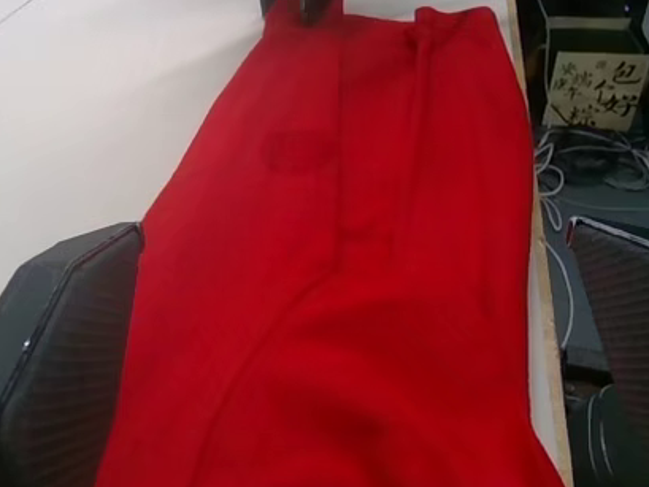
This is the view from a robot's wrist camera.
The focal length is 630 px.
Q: I want to know how far the spot at pixel (605, 246) is from the camera. Report lengths in inches. Just the number.
A: 3.8
Q: I want to know how far the spot at pixel (76, 264) is from the camera. Report lengths in inches. Just the number.
A: 3.0
Q: I want to know how far the spot at pixel (91, 94) is from the camera. Report lengths in inches. Just the number.
A: 15.3
